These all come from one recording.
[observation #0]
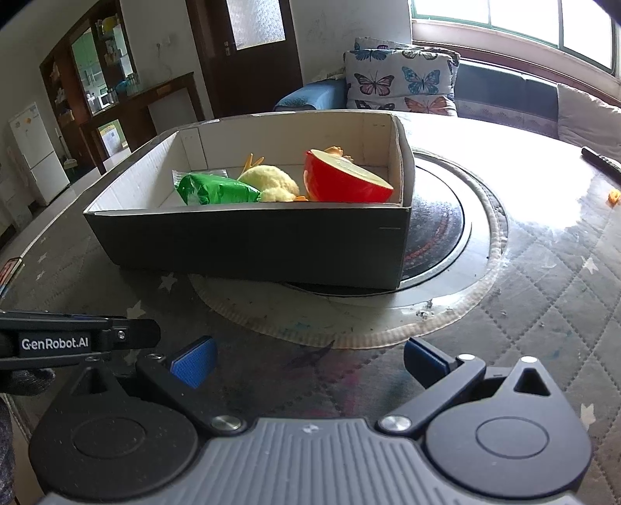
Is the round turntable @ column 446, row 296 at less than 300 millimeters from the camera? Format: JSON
{"estimate": true}
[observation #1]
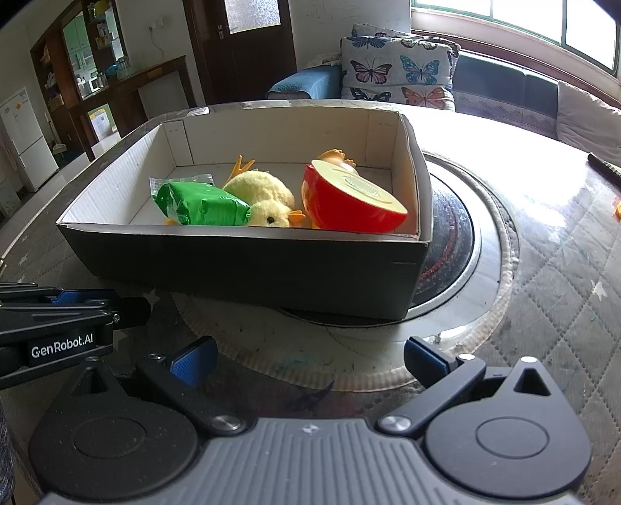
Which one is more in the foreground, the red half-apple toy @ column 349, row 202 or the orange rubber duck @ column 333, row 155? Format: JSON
{"estimate": "red half-apple toy"}
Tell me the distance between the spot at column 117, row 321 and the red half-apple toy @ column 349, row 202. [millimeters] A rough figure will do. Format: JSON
{"estimate_mm": 150}
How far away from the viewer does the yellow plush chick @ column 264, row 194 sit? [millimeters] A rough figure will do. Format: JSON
{"estimate_mm": 185}
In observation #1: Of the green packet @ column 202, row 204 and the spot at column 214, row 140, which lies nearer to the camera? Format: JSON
{"estimate": "green packet @ column 202, row 204"}
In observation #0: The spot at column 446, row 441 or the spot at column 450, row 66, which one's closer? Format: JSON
{"estimate": "spot at column 446, row 441"}
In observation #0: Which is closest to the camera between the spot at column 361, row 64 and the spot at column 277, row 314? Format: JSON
{"estimate": "spot at column 277, row 314"}
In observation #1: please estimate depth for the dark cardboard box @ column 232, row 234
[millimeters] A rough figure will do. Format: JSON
{"estimate_mm": 138}
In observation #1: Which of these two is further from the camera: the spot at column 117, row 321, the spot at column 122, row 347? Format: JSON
{"estimate": "spot at column 122, row 347"}
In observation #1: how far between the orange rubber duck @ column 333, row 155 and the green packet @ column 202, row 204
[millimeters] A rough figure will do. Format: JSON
{"estimate_mm": 113}
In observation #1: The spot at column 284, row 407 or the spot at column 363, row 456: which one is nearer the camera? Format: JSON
{"estimate": "spot at column 363, row 456"}
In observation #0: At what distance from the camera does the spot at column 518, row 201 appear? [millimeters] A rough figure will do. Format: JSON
{"estimate_mm": 251}
